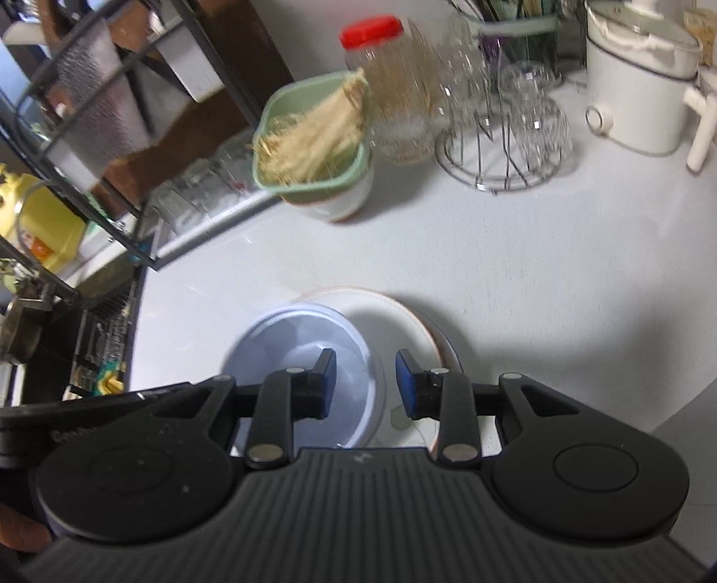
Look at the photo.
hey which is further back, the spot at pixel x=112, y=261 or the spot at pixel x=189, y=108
The spot at pixel x=112, y=261
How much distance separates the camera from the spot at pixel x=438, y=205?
367 mm
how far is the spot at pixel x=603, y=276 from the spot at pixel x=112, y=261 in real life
848 mm
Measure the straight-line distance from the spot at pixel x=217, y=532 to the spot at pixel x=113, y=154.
467 mm
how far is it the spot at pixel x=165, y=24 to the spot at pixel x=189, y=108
160 mm
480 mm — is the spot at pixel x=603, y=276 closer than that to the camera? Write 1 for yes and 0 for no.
1
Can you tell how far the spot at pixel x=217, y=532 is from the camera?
34 mm
